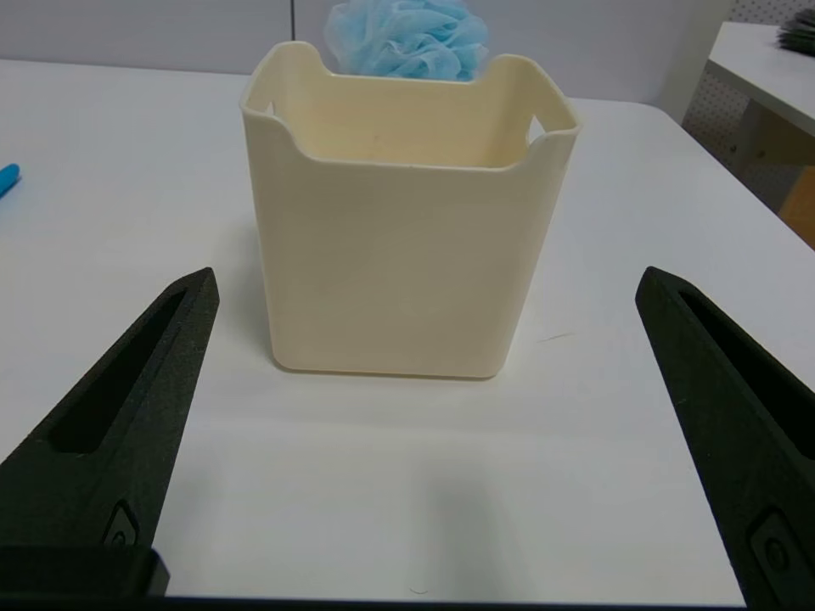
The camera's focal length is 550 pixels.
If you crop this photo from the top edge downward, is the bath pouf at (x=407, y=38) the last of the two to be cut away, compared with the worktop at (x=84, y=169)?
no
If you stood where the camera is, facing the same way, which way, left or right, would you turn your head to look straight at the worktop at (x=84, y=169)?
left
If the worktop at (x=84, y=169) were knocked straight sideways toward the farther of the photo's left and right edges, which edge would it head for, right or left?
right
